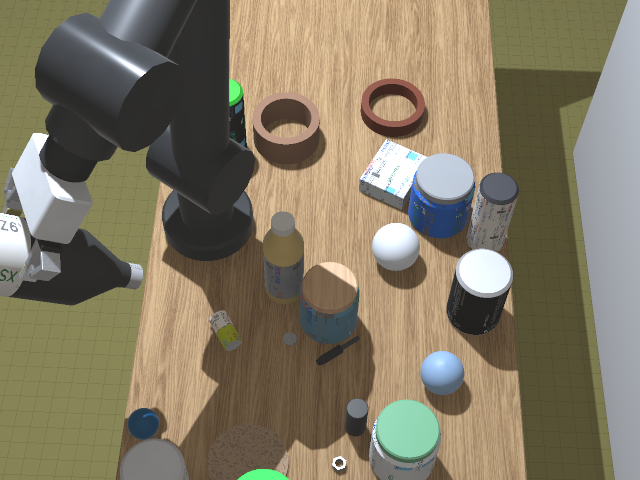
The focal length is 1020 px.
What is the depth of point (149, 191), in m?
2.466
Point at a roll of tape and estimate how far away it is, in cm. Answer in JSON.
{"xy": [286, 110], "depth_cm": 157.3}
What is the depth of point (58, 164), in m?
1.022
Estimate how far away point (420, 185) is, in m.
1.404
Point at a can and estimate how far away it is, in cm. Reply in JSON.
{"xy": [492, 212], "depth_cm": 136.5}
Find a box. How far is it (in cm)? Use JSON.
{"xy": [391, 174], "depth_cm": 149.6}
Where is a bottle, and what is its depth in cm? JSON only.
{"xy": [283, 259], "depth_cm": 131.2}
